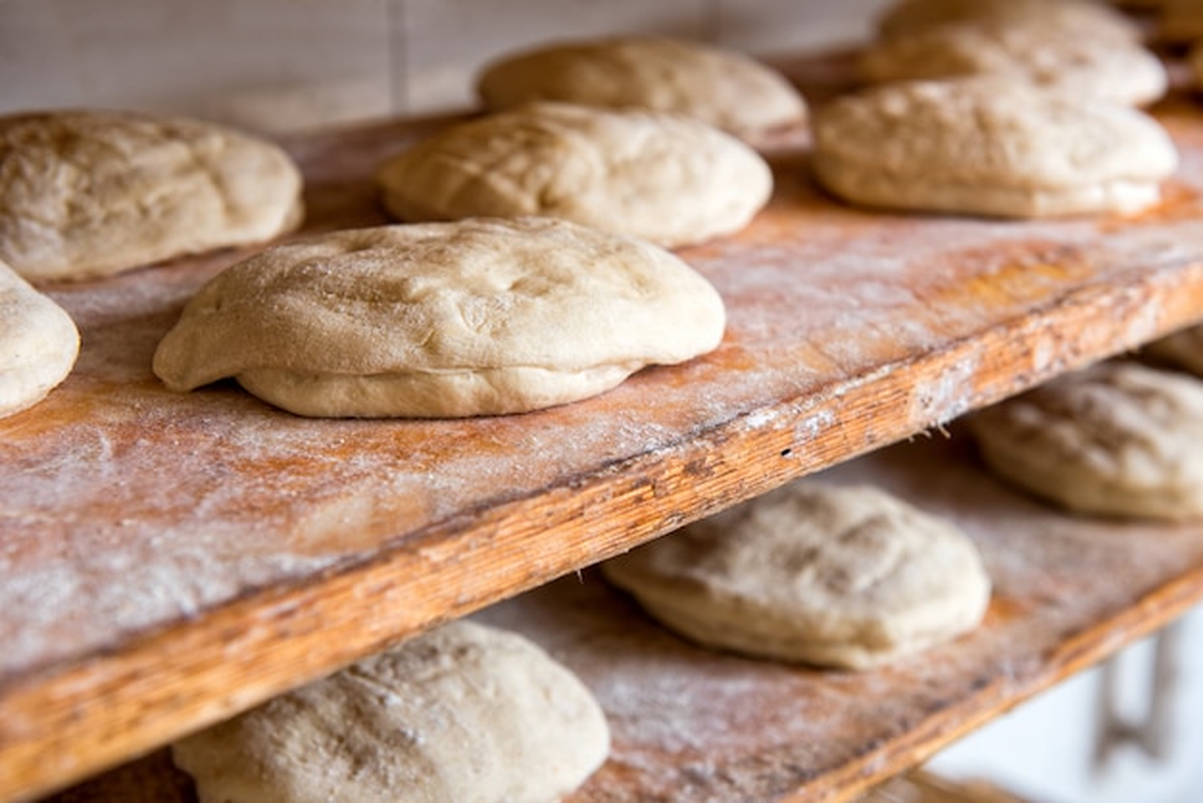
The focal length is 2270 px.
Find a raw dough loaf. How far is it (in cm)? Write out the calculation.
Position in the image: (442, 317)
Edge pixels: (162, 340), (719, 302)
Apparent span = sqrt((719 - 162)**2 + (340 - 302)**2) = 558 px
True span ~ 22.0 cm
Distance from the camera = focal length * true span / apparent span = 2270 * 22.0 / 558 = 89.5 cm
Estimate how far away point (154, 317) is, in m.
0.982
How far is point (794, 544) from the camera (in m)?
1.153
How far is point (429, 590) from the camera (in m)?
0.795
